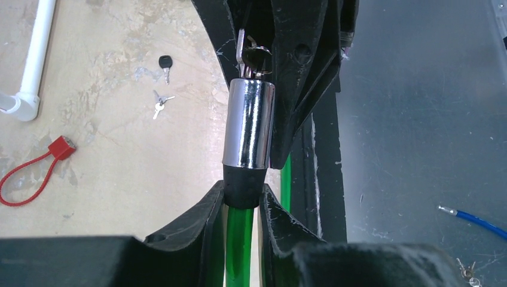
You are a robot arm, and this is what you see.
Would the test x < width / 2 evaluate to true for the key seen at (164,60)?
yes

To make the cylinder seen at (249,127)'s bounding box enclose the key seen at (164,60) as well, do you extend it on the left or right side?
left

